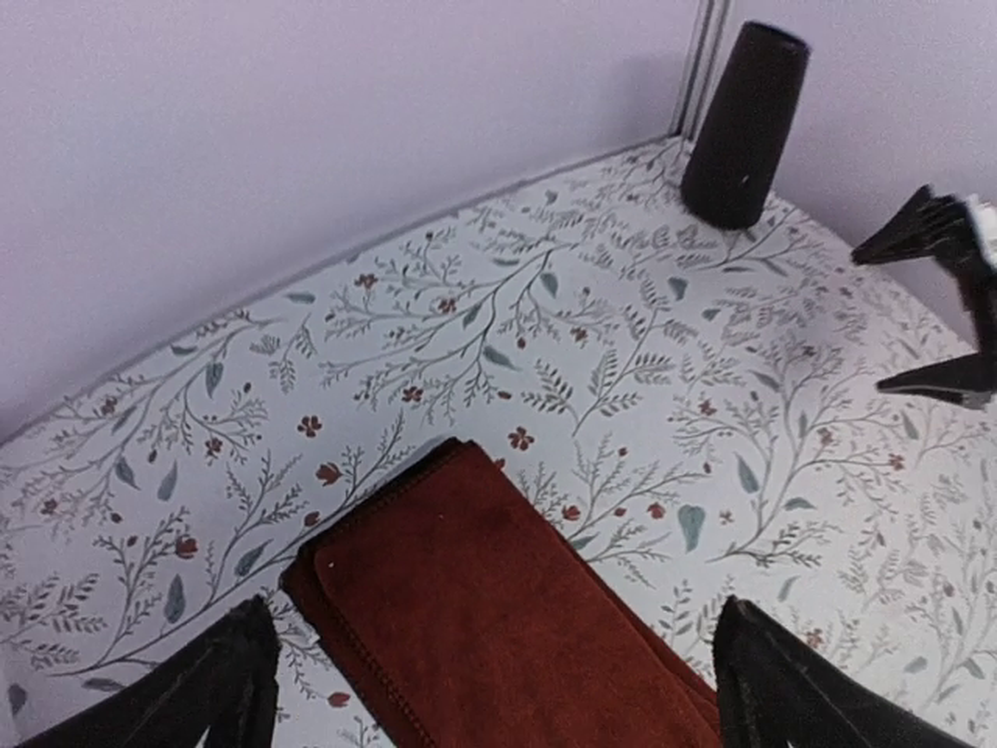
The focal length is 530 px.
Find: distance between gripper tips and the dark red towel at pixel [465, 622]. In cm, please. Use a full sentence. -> The straight-line distance between the gripper tips and the dark red towel at pixel [465, 622] is 18.2cm.
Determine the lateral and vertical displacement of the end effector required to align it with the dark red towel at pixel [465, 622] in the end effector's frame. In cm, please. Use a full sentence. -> Aligning the claw with the dark red towel at pixel [465, 622] in gripper coordinates takes 1.6cm left and 14.4cm down.
